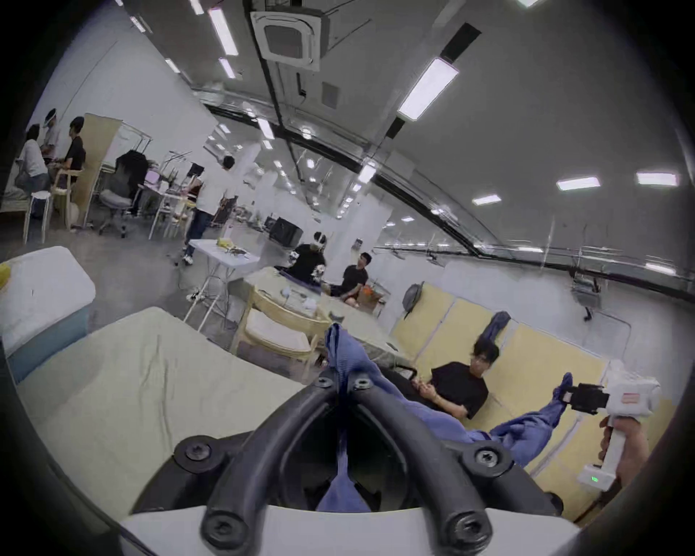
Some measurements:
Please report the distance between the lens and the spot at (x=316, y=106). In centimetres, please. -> 518.0 centimetres from the camera.
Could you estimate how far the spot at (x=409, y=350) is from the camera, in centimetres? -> I'd estimate 265.5 centimetres.
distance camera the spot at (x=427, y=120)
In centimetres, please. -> Close to 395.6 centimetres.
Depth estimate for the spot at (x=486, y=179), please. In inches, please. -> The spot at (x=486, y=179) sits about 182.9 inches away.
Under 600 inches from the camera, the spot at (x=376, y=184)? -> Yep
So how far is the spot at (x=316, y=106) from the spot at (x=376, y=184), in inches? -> approx 135.1 inches
